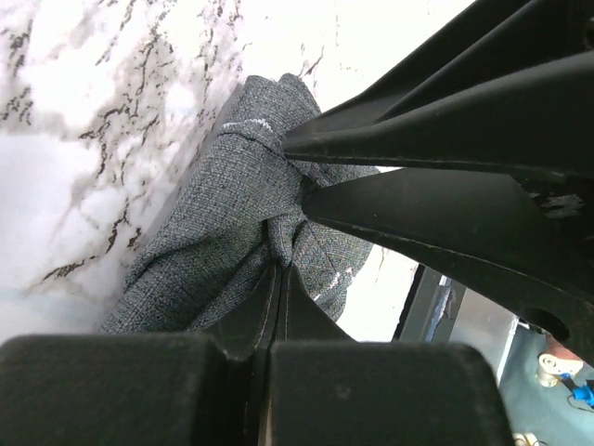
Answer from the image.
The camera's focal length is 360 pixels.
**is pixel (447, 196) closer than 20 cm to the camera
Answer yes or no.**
Yes

